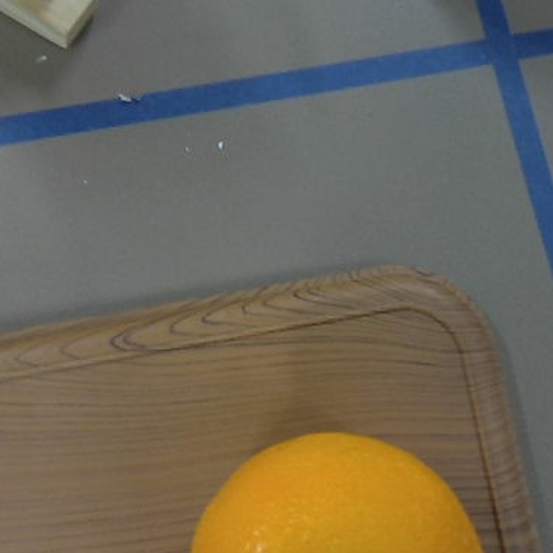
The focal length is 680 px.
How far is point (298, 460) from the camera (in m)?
0.17
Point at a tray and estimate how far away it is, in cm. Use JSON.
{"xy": [71, 446], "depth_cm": 20.0}
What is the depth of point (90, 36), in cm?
23.7
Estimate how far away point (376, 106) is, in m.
0.24
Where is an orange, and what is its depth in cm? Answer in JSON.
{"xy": [331, 502], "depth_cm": 16.0}
